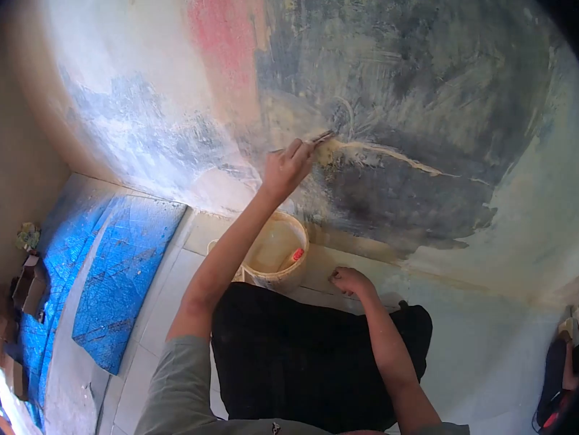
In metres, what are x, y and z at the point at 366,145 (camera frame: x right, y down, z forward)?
(0.142, -0.131, 0.377)

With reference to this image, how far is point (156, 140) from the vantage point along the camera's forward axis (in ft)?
1.815

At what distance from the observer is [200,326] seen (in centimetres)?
27.8

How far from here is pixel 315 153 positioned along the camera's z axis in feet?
1.394

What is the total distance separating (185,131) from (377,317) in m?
0.622

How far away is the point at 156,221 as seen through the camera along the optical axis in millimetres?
789

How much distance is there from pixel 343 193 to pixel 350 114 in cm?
20.6

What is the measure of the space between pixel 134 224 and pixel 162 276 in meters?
0.312

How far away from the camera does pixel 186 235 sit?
77.7 cm

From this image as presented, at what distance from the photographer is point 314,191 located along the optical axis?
53.1cm

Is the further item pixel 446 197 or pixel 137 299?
pixel 137 299

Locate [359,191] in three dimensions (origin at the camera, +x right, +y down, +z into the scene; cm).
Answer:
(16.0, -5.8, 48.7)

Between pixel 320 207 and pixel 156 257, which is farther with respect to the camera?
pixel 156 257

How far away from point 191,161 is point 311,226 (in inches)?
16.05

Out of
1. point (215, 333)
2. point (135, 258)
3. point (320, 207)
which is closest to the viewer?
point (215, 333)

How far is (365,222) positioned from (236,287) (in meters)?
0.367

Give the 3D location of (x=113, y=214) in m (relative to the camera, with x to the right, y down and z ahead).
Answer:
(-0.848, -0.022, 0.832)

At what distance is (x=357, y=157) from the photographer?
408mm

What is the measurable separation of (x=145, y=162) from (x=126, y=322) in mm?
592

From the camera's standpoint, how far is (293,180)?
393 mm

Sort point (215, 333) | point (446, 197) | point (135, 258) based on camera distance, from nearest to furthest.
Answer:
1. point (446, 197)
2. point (215, 333)
3. point (135, 258)

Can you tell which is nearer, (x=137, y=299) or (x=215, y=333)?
(x=215, y=333)

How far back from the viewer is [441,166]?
341 mm
